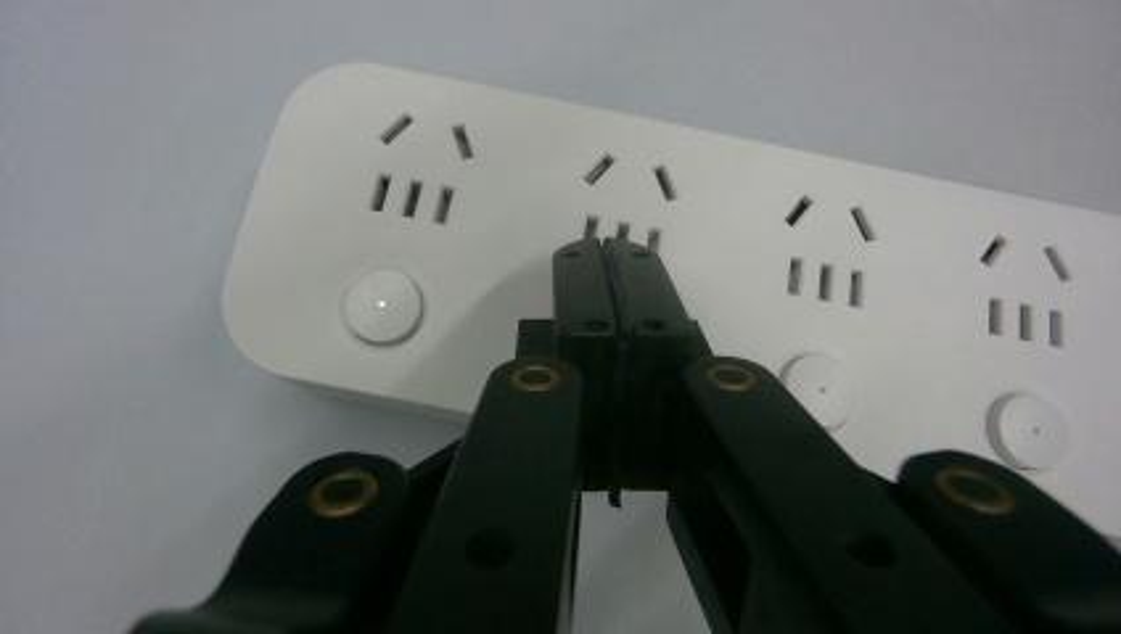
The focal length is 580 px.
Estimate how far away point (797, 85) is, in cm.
16.1
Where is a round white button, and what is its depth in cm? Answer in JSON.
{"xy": [384, 307], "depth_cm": 10.8}
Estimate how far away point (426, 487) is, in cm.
7.1
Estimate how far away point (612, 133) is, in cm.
12.0
